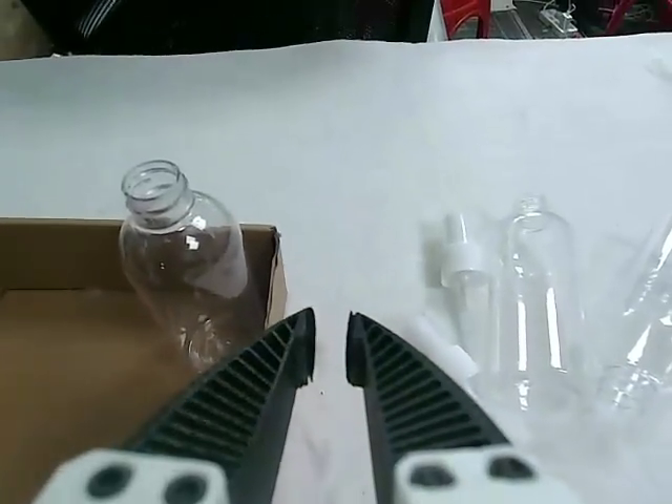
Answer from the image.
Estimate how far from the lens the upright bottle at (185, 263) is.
roughly 14.9 cm
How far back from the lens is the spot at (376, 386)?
roughly 10.4 cm
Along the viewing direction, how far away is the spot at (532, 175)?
roughly 30.5 cm
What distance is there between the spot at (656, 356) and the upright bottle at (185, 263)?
roughly 22.1 cm
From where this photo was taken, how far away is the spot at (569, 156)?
roughly 31.6 cm
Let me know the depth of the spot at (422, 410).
roughly 9.5 cm
